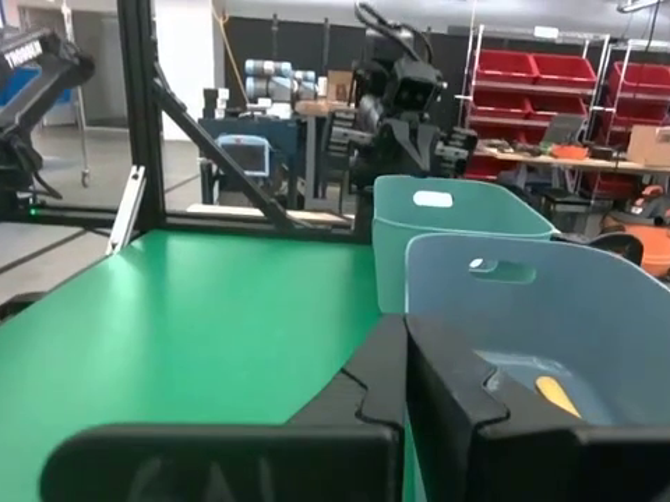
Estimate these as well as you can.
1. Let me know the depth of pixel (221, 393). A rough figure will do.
Somewhere near 37 centimetres.
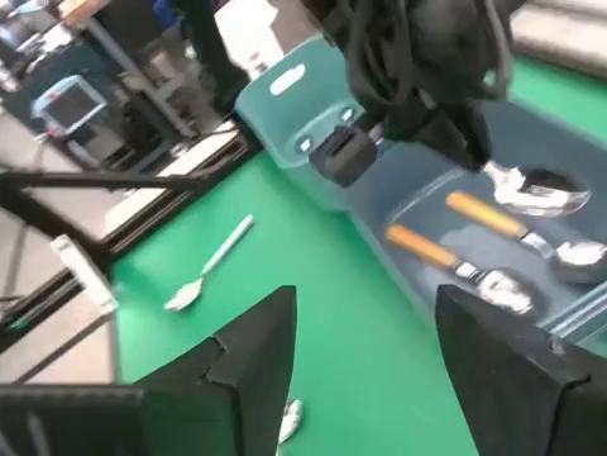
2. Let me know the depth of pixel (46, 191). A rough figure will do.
Somewhere near 68 centimetres.
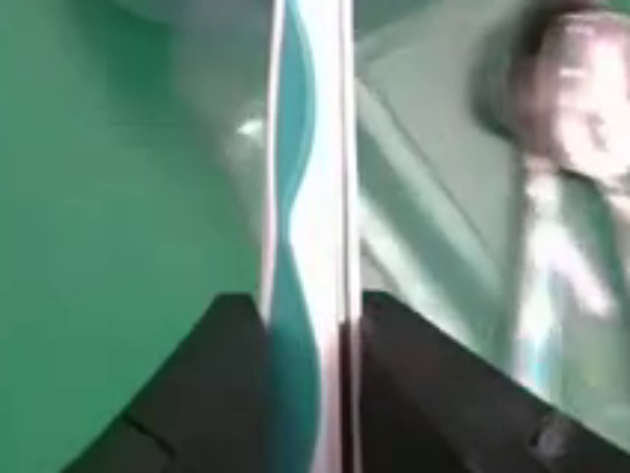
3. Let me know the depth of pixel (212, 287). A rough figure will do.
Somewhere near 34 centimetres.
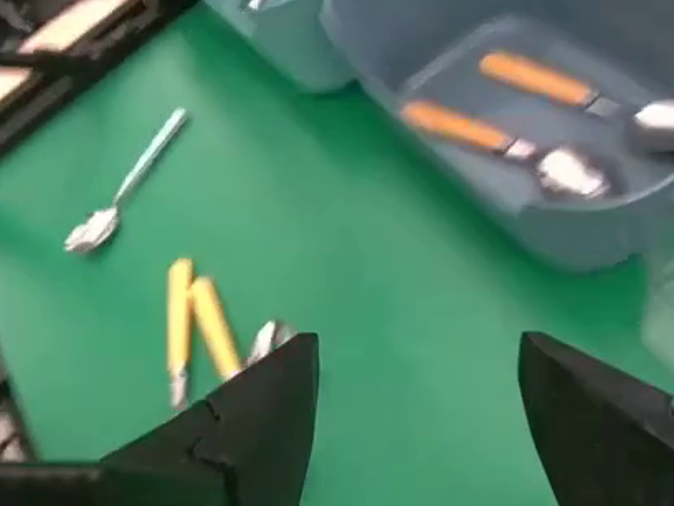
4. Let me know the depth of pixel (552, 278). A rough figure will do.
Somewhere near 35 centimetres.
